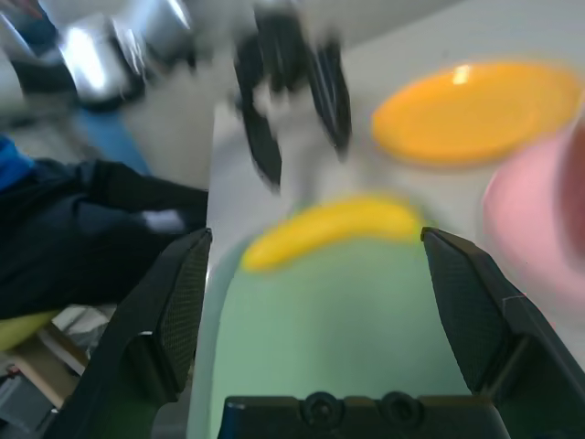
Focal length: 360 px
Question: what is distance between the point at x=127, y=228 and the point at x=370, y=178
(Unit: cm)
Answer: 37.1 centimetres

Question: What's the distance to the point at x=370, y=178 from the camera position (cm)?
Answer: 36.9 centimetres

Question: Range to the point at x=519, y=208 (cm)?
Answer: 26.1 centimetres

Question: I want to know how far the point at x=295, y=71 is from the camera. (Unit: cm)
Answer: 29.7 centimetres

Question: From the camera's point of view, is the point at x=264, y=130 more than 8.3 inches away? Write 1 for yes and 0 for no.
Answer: 1

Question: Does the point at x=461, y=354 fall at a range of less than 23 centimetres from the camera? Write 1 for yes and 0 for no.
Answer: 1

